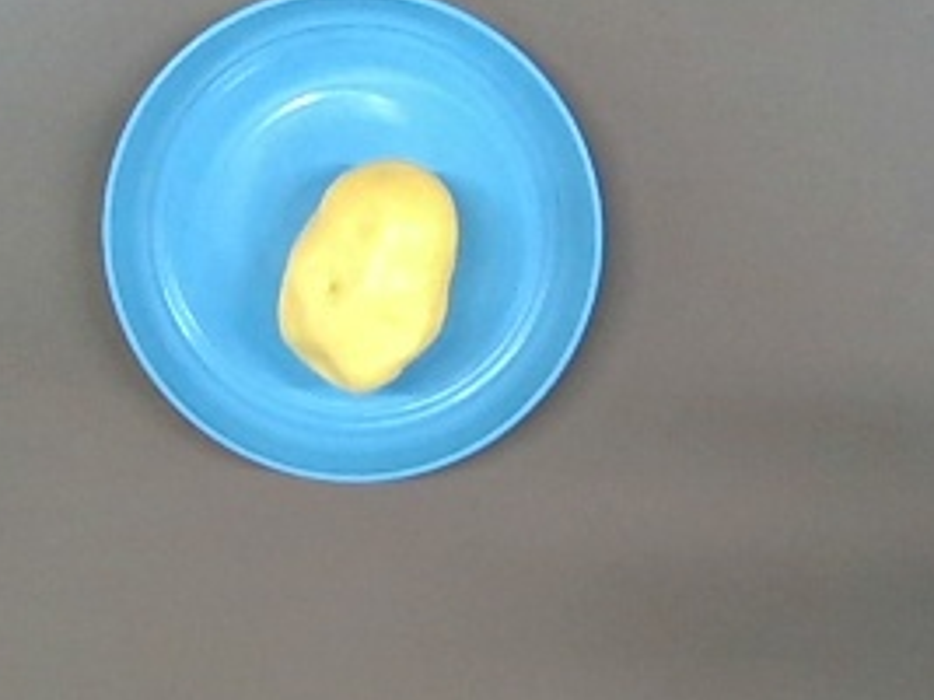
**Question:** Along the viewing direction, how far away is the plate at (190, 225)?
**Answer:** 55.2 cm.

**Question:** The potato at (365, 274): how wide?
**Answer:** Roughly 6.2 cm.

**Question:** Depth to the potato at (365, 274), please.
**Answer:** The potato at (365, 274) sits about 51.5 cm away.

